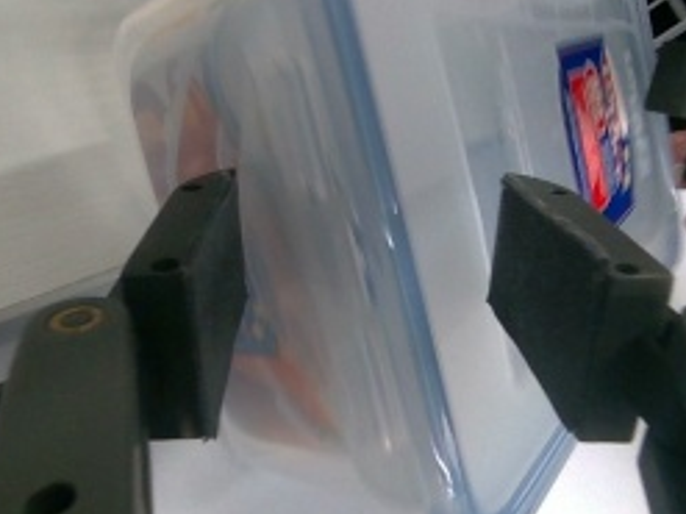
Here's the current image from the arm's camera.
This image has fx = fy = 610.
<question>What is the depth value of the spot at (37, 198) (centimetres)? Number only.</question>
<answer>13.1</answer>
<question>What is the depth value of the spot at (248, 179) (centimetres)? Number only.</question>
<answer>11.0</answer>
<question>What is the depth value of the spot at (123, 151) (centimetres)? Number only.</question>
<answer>14.6</answer>
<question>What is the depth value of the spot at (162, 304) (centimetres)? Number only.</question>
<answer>7.7</answer>
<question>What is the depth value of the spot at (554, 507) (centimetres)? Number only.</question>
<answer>22.4</answer>
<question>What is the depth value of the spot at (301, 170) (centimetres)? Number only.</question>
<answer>10.3</answer>
